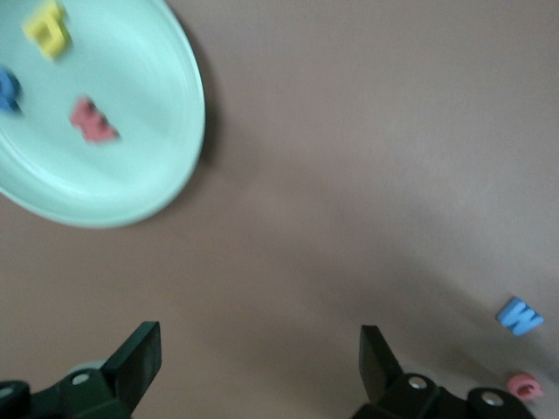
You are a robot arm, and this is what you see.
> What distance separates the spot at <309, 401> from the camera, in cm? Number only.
40.2
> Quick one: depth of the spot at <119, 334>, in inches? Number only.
14.3
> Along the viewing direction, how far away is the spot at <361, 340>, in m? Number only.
0.148
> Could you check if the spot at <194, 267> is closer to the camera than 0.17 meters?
No
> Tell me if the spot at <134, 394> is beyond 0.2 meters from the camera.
No
